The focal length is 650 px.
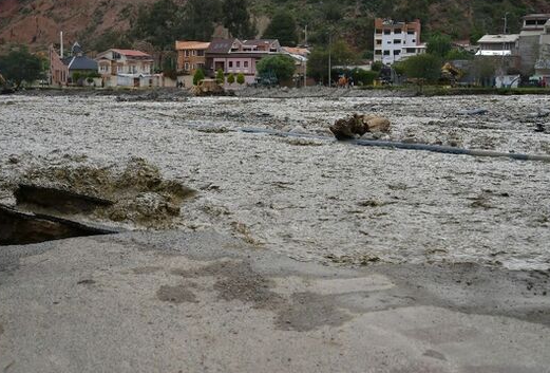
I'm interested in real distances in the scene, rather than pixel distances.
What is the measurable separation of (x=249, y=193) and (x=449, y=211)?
8.78ft

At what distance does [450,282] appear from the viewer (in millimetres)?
4753

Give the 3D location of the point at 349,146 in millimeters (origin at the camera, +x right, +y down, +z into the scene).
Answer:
(1721, -932, 14954)

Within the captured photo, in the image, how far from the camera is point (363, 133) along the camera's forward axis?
16.7 m

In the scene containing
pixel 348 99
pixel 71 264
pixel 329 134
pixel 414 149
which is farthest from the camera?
pixel 348 99

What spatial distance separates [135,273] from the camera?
15.7 ft

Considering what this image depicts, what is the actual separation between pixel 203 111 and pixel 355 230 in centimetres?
2440

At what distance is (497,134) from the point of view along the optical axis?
17.0 m

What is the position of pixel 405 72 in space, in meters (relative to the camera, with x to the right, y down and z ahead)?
(12.16, -10.63, 60.23)

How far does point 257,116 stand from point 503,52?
41911mm

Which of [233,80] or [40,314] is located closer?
[40,314]

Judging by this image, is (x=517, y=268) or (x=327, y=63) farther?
(x=327, y=63)

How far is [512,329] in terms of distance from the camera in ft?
12.3

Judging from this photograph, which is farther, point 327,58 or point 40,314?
point 327,58

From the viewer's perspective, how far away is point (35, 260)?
16.8 feet

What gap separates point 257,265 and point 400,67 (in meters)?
59.6

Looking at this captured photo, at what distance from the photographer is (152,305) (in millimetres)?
4130

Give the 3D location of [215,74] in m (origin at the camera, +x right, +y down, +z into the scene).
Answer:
(-6.76, -12.81, 73.47)

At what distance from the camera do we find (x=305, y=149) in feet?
46.9

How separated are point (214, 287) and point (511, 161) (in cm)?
881

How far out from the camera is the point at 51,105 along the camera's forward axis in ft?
131

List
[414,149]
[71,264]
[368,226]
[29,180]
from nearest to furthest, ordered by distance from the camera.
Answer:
[71,264] < [368,226] < [29,180] < [414,149]

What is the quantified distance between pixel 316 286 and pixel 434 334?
3.63 feet
